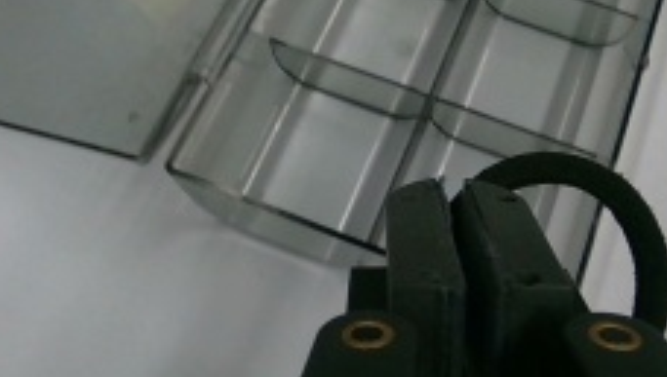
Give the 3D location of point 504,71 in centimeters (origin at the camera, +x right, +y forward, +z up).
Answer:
(6.7, 24.4, 4.6)

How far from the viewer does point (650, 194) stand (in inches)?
8.91

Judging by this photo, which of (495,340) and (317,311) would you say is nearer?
(495,340)

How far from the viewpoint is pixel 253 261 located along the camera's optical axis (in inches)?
8.91

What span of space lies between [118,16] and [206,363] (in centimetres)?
14.3

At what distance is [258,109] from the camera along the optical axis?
0.24 meters

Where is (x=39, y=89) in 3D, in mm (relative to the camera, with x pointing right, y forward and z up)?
(-111, 254, 38)

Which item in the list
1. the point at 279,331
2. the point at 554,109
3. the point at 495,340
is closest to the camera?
the point at 495,340

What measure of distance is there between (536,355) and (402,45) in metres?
0.19

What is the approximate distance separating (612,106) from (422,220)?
0.15 meters

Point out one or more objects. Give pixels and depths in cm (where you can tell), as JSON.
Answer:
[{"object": "ring", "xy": [609, 206]}, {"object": "box", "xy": [440, 62], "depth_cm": 23.9}]

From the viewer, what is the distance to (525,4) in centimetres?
24.1

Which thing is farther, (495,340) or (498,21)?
(498,21)

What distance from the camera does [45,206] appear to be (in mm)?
238

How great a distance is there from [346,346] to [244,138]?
17.2 centimetres

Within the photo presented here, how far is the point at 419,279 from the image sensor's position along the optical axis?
80 millimetres

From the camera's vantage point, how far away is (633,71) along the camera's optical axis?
0.647ft

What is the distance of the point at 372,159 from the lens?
0.770 ft
